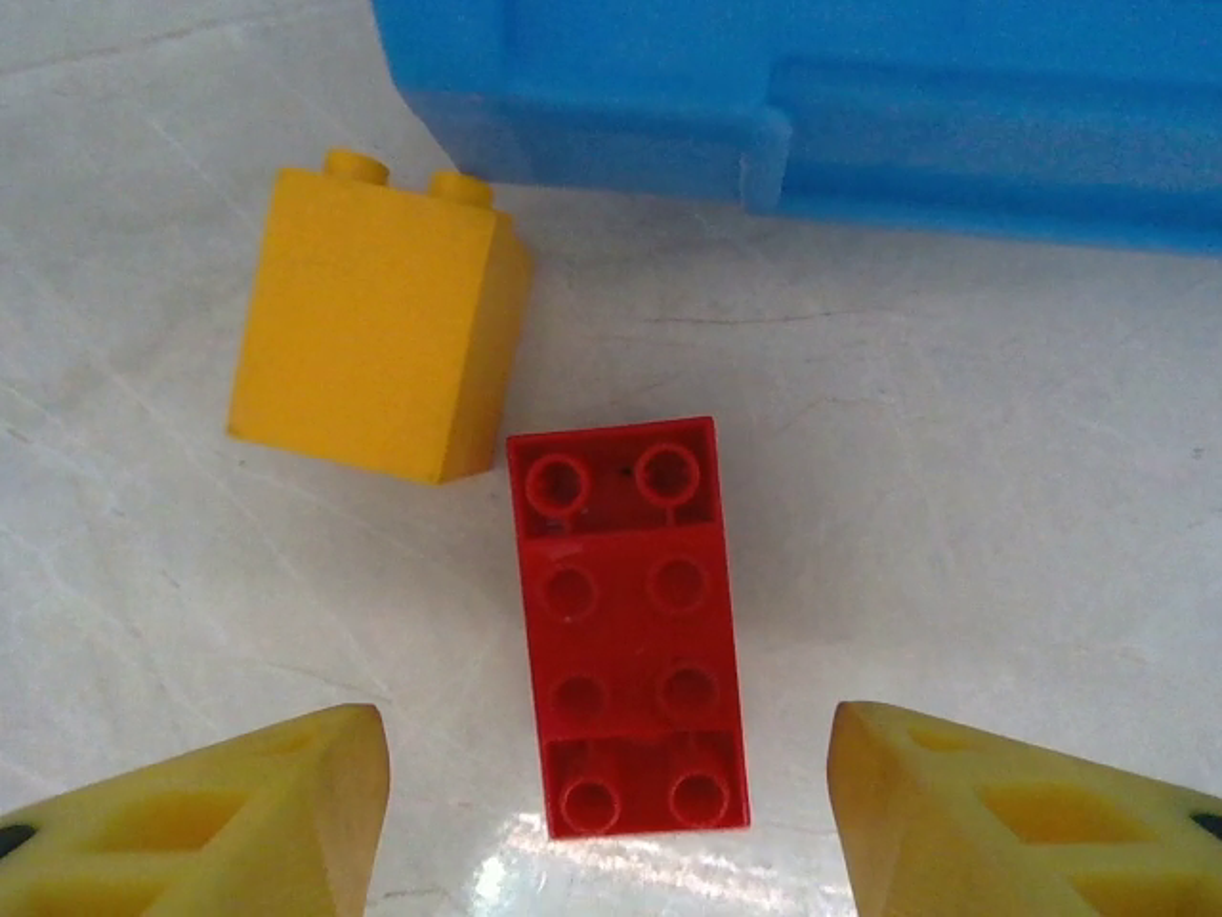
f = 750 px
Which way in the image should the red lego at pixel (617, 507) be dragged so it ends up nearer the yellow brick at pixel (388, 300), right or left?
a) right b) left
b) left
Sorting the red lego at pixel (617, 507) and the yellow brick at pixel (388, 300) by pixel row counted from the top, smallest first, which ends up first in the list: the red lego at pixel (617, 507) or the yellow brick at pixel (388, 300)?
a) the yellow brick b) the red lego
a) the yellow brick
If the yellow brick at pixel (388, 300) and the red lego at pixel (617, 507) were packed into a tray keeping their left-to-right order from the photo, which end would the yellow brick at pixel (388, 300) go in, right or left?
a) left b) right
a) left
